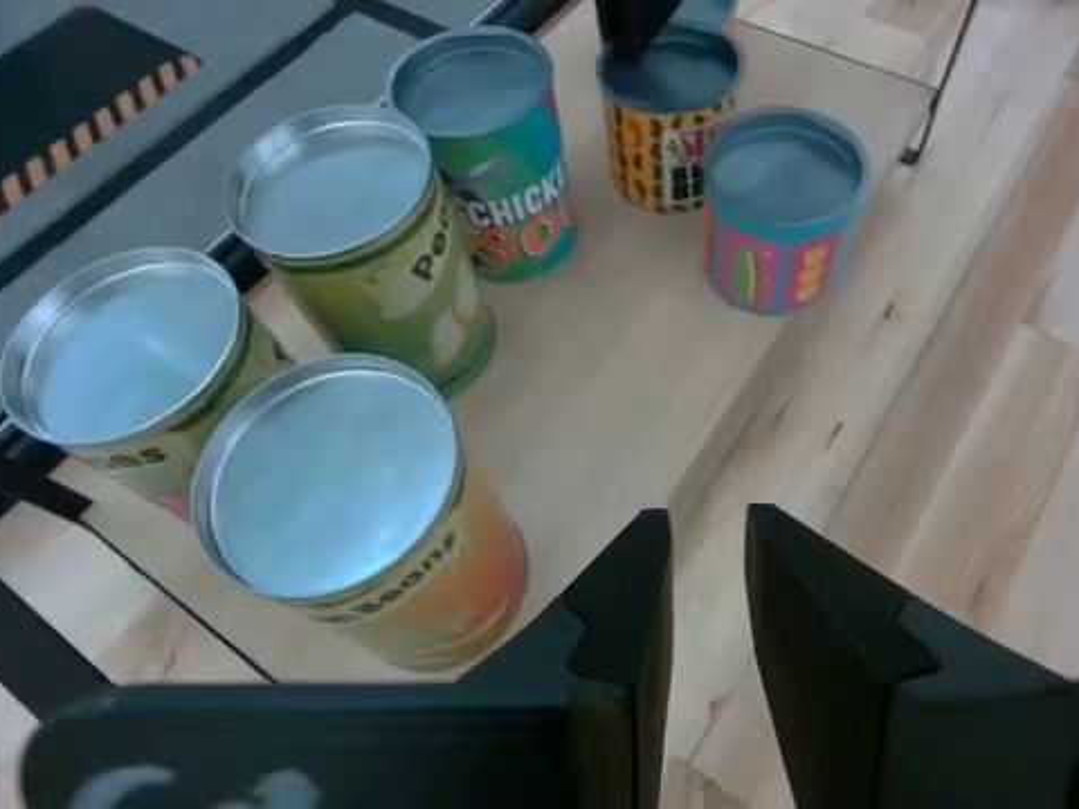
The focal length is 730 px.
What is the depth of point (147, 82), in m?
1.894
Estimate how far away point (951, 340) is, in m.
0.362
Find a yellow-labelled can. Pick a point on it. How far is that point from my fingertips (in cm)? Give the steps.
Where the fingertips would meet: at (706, 539), depth ~ 11.0 cm
Yellow-labelled can: at (666, 122), depth ~ 30.5 cm
Forward = object depth - fingertip depth = 30.5 - 11.0 = 19.5 cm
Right of the fingertips ~ 0.2 cm
Down from the fingertips ~ -14.1 cm
Total distance = sqrt(forward**2 + right**2 + down**2) = sqrt(19.5**2 + 0.2**2 + (-14.1)**2) = 24.1 cm
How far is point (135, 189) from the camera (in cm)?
170.4
